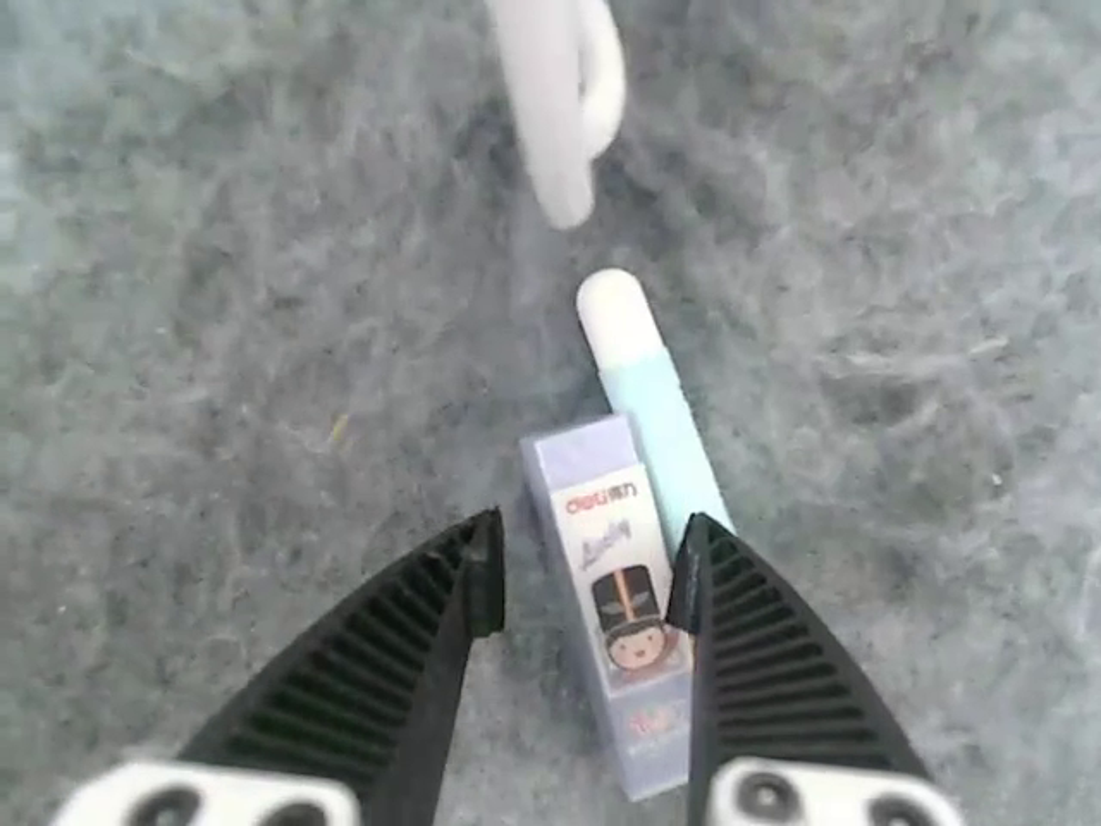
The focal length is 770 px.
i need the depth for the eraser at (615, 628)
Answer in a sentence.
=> Relative to the camera, the eraser at (615, 628) sits at a depth of 12.7 centimetres.
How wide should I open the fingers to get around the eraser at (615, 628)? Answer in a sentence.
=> Measured across, the eraser at (615, 628) comes to 1.9 centimetres.
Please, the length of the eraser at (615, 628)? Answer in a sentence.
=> The longest side of the eraser at (615, 628) is approximately 6.3 centimetres.
